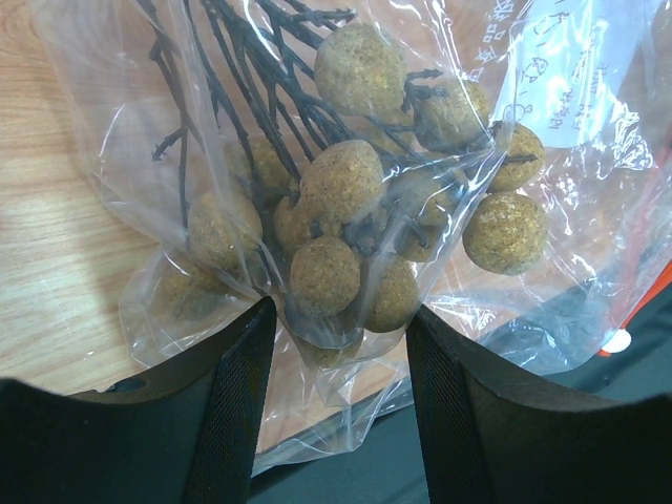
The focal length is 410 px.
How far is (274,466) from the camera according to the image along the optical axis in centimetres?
16.9

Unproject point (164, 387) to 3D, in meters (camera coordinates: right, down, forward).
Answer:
(-0.031, 0.023, 0.071)

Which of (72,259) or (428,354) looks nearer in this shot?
(428,354)

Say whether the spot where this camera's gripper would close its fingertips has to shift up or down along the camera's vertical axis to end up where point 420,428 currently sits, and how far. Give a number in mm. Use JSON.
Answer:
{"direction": "down", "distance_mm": 32}

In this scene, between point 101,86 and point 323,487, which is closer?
point 101,86

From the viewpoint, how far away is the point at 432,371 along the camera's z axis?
0.11m

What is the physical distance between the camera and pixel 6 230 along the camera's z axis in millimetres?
124

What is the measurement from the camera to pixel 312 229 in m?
0.12

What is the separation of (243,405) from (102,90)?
11.3cm

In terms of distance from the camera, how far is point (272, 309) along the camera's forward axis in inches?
5.55

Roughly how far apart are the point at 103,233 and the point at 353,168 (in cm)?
8.7

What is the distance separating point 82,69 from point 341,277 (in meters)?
0.11

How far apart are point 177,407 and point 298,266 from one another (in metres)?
0.06

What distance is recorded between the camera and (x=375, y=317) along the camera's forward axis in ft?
0.41

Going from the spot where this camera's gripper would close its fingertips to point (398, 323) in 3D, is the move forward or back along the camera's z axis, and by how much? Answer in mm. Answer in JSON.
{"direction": "back", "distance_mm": 22}

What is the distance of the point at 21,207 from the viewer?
0.411ft

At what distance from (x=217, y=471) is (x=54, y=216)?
9.9 centimetres

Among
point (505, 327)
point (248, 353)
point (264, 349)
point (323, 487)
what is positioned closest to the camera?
point (248, 353)

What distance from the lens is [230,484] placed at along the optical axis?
9.1 centimetres

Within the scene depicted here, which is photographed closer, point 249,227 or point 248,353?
point 248,353

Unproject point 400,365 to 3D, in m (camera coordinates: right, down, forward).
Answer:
(0.028, 0.053, 0.198)

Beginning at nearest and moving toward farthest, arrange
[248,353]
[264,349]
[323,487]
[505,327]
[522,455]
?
[522,455] < [248,353] < [264,349] < [323,487] < [505,327]

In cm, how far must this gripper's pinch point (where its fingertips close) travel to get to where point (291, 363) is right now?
3.6

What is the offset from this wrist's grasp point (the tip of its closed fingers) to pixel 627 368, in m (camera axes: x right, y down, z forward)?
(0.189, 0.054, 0.118)

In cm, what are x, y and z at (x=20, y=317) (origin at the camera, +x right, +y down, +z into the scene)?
(-10.1, 2.0, 12.7)

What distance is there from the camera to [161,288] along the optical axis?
5.63 inches
